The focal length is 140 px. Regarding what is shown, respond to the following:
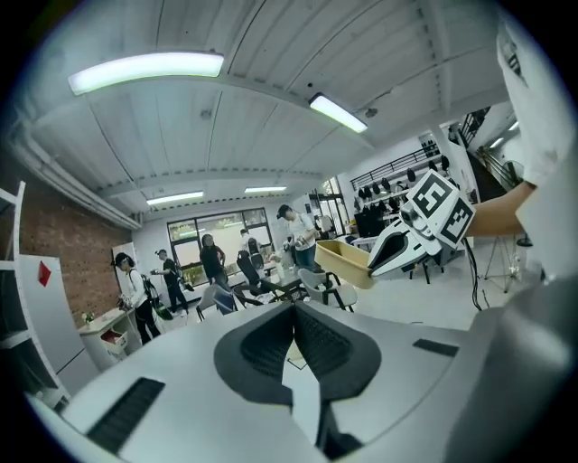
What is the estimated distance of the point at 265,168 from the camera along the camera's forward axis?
315.7 centimetres

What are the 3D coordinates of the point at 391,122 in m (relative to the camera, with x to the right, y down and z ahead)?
(2.117, -2.322, 2.020)

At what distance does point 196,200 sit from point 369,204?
472.5 cm

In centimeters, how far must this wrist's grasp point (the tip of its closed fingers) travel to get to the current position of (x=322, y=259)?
21.5

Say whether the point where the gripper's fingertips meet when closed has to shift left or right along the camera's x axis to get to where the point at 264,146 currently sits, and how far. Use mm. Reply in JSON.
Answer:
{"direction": "left", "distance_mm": 523}

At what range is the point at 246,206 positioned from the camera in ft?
15.826

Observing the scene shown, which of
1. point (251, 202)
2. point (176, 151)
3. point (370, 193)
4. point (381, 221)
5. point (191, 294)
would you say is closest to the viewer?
point (176, 151)

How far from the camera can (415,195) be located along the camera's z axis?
0.576 feet

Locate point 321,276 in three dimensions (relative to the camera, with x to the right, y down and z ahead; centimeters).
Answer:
(36.8, 53.2, 157.7)

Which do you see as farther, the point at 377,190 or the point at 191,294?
the point at 191,294

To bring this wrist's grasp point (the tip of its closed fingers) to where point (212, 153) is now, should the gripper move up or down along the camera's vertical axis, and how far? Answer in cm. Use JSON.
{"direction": "up", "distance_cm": 144.4}

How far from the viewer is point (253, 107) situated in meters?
1.380

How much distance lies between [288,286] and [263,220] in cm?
405.1

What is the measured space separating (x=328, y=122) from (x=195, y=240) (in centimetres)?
485.7

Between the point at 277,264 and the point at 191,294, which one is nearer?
the point at 277,264

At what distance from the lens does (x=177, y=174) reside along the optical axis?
6.861 ft

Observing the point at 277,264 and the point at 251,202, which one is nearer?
the point at 277,264

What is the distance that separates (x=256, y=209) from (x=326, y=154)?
3.230 m

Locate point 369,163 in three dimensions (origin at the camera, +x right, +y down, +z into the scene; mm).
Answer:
(4910, -4321, 7321)

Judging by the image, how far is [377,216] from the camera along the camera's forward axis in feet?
7.562

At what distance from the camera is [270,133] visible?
6.546 feet

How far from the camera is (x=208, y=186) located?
120.79 inches

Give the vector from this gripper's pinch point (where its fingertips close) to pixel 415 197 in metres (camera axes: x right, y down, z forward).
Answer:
(0.198, -0.111, 0.066)

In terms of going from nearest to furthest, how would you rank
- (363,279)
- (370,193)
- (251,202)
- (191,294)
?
(363,279) → (370,193) → (191,294) → (251,202)

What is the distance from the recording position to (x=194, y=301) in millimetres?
3535

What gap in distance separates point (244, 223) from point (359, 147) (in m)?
4.449

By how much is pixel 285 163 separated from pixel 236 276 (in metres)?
3.843
